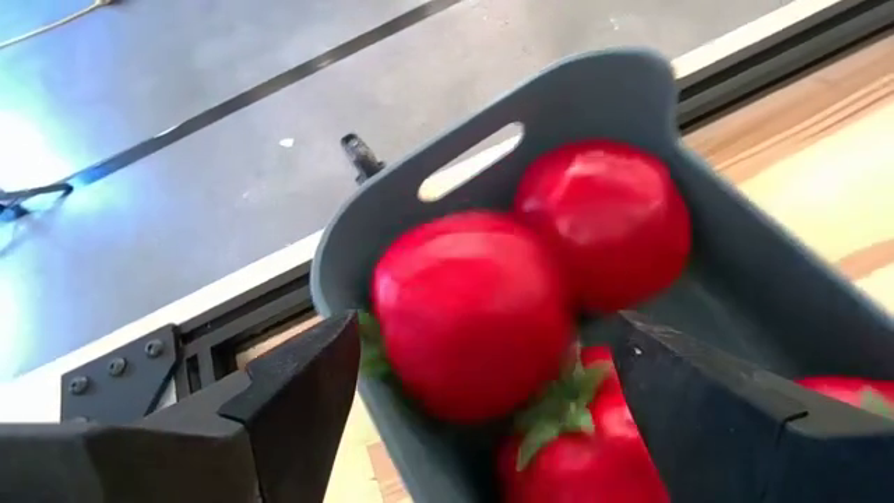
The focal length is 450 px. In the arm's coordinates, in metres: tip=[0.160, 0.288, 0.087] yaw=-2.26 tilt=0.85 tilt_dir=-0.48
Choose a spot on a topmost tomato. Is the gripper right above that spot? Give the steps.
Topmost tomato: at (468, 315)
Going straight down, the gripper lands at: (507, 365)
Gap right in the picture ≈ -0.009 m
Gap up in the picture ≈ 0.013 m
Picture right, in the arm's axes = (cos(yaw), sin(yaw)) = (cos(-2.26), sin(-2.26)) = (-0.636, -0.772)
Picture up, in the arm's axes = (-sin(yaw), cos(yaw)) = (0.772, -0.636)
Move = gap right × picture right + gap up × picture up = -0.009 × (-0.636, -0.772) + 0.013 × (0.772, -0.636) = (0.016, -0.001) m
Target = tip + move = (0.160, 0.288) + (0.016, -0.001) = (0.176, 0.287) m
Distance to move = √(0.016² + (-0.001)²) = 0.016 m
Lined up (within 0.02 m)? 0.016 < 0.02, so yes
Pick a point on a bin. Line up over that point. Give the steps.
Bin: at (461, 126)
Going straight down, the gripper lands at: (507, 365)
Gap right in the picture ≈ -0.009 m
Gap up in the picture ≈ 0.080 m
Picture right, in the arm's axes = (cos(yaw), sin(yaw)) = (cos(-2.26), sin(-2.26)) = (-0.636, -0.772)
Picture up, in the arm's axes = (-sin(yaw), cos(yaw)) = (0.772, -0.636)
Move = gap right × picture right + gap up × picture up = -0.009 × (-0.636, -0.772) + 0.080 × (0.772, -0.636) = (0.067, -0.044) m
Target = tip + move = (0.160, 0.288) + (0.067, -0.044) = (0.227, 0.244) m
Distance to move = √(0.067² + (-0.044)²) = 0.080 m
Lined up already (within 0.02 m)? 0.080 ≥ 0.02, so no
